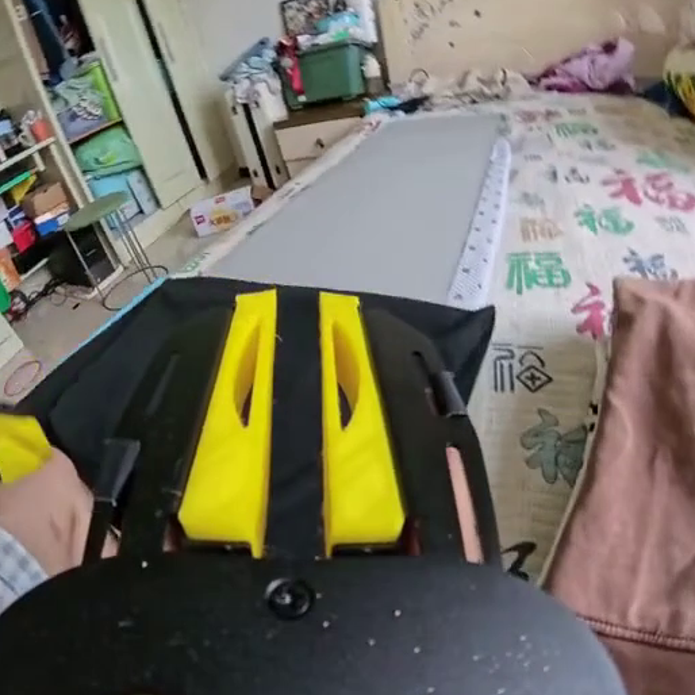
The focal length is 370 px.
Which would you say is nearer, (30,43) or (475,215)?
(475,215)

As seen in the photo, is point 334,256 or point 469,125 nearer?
point 334,256

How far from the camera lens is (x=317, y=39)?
1864mm

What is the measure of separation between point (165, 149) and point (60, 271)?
1.287 meters

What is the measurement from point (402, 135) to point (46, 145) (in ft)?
7.399

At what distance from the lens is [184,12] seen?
206.6 centimetres

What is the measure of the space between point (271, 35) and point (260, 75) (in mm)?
556

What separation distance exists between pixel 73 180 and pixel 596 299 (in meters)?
2.841

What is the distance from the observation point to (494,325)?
48.0cm

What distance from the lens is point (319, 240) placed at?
785mm

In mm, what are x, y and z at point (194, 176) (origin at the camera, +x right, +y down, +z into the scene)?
(-1284, -1452, 2778)

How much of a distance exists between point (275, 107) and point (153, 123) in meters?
1.015

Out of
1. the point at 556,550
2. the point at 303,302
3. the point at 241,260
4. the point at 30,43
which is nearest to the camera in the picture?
the point at 556,550

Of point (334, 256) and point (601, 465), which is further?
point (334, 256)

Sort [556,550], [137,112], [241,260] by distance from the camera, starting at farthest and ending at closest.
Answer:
[137,112] → [241,260] → [556,550]

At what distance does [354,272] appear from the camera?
2.172ft

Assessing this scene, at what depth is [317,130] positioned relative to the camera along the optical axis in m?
2.069

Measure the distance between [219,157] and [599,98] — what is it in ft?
9.549

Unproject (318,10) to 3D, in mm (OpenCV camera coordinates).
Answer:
(-113, -2354, 1963)

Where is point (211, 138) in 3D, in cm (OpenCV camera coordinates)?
(-114.7, -181.4, 277.5)

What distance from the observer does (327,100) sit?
217.4 cm

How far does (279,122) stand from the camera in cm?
220.3

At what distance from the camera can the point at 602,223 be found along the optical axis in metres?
0.626
